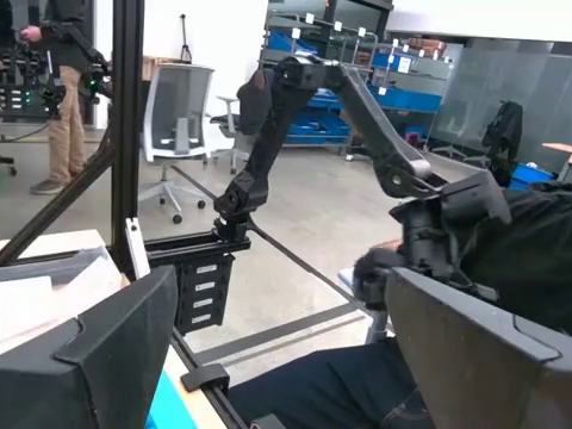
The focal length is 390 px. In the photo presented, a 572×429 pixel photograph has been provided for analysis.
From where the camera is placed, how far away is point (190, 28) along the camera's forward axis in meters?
4.32

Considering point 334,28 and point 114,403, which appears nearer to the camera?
point 114,403

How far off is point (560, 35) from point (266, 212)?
4.28 meters

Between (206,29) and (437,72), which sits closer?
(206,29)

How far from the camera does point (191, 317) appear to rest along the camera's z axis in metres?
0.81

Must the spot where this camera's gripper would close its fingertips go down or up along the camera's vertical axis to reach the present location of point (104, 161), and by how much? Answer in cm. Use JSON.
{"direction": "up", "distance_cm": 10.4}

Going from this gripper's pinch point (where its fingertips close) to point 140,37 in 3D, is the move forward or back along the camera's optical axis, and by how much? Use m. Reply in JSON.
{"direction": "forward", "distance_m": 0.440}

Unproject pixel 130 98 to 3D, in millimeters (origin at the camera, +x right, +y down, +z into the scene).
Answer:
(-238, -178, 571)

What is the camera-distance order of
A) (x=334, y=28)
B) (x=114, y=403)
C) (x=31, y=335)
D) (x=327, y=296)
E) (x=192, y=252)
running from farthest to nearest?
(x=334, y=28), (x=327, y=296), (x=192, y=252), (x=31, y=335), (x=114, y=403)

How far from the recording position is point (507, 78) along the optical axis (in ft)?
17.23

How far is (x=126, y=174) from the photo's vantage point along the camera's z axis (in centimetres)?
61.2

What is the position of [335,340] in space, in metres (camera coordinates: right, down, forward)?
(0.236, 0.613, 1.901)

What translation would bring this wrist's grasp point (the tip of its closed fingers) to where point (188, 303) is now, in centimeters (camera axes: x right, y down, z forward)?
(-20.4, 16.5, 68.1)

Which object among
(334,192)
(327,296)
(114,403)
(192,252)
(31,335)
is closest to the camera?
(114,403)

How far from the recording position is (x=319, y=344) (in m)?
1.85

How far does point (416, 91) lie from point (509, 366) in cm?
582.9

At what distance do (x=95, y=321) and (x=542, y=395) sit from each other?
0.245 ft

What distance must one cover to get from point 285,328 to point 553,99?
4.75 meters

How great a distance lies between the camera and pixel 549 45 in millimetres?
4915

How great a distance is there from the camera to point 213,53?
443.5cm

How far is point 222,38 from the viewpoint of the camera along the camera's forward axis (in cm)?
439.7

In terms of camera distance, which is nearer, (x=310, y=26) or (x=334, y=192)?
(x=334, y=192)

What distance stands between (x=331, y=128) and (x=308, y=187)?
1623 millimetres

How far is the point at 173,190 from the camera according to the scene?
10.698ft

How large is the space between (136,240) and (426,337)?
619 millimetres

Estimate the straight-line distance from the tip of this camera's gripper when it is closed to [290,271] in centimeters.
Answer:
236.1

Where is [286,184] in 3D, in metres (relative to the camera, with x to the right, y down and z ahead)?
(-0.004, -0.319, 4.093)
